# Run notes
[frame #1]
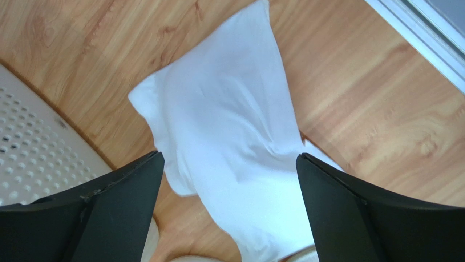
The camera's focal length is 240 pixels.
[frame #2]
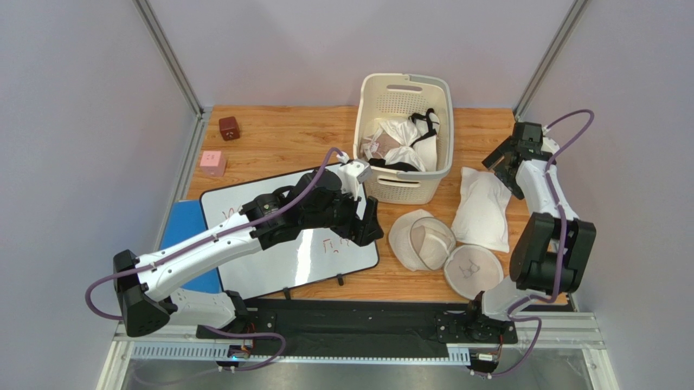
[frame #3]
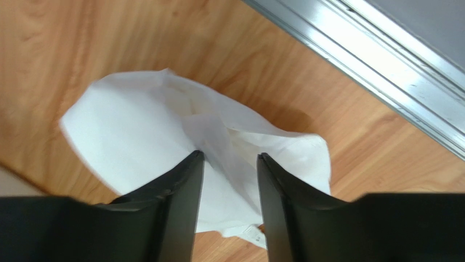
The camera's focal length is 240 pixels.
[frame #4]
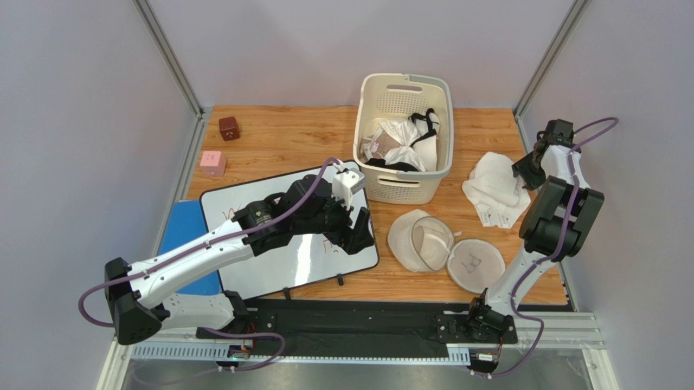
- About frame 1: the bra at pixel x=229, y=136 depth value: 9.8 inches
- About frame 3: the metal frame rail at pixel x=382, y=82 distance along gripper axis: 2.2 inches
